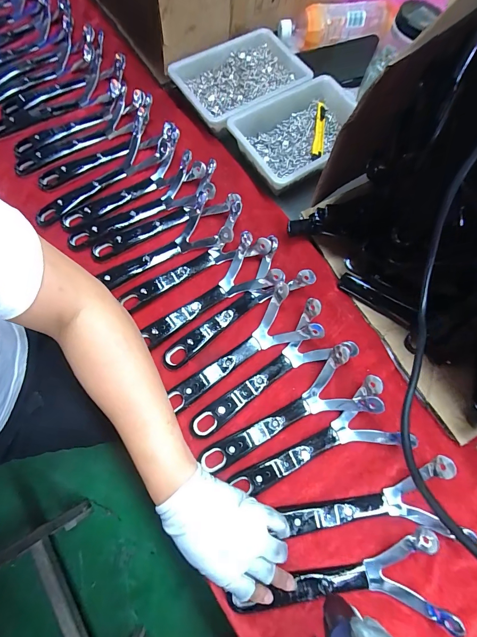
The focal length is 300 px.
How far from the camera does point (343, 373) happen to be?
394mm

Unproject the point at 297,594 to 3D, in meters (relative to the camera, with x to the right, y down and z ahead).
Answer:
(0.062, 0.288, 0.322)

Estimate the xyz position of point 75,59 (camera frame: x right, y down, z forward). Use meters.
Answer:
(-0.305, -0.485, 0.546)

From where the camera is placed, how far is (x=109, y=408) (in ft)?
0.978

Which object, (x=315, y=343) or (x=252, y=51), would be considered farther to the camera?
(x=252, y=51)

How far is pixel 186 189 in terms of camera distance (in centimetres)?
46.2

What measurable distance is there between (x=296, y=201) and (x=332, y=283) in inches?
5.69

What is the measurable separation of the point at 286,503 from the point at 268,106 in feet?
1.866

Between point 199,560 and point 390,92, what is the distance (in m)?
0.493

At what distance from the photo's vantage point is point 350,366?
0.397 m

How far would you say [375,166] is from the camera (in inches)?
13.85

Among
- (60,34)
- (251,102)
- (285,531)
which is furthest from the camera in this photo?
(60,34)

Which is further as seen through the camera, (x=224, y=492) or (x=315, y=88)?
(x=315, y=88)

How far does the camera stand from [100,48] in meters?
0.535

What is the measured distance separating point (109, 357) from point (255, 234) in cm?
27.4

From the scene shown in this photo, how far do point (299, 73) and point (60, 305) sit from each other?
1.758 feet

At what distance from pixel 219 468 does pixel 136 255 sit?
0.303 metres

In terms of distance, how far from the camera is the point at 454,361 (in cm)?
39.3

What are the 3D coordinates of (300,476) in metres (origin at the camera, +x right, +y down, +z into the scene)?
(0.073, 0.187, 0.361)

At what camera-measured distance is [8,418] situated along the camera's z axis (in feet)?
1.366

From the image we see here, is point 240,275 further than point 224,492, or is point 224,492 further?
point 240,275

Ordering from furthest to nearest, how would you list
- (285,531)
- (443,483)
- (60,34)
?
1. (60,34)
2. (443,483)
3. (285,531)

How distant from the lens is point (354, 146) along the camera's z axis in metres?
0.361
